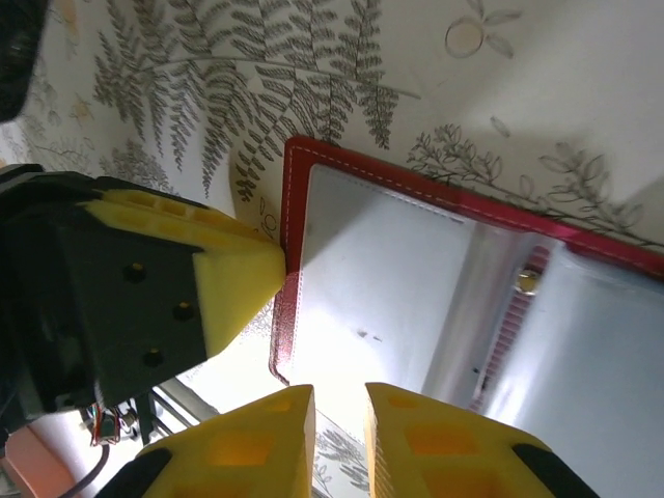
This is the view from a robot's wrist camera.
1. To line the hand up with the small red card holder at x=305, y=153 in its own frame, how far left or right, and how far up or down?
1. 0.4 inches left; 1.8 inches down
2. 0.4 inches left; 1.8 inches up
2.
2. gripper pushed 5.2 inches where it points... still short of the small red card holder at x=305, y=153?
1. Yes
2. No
2.
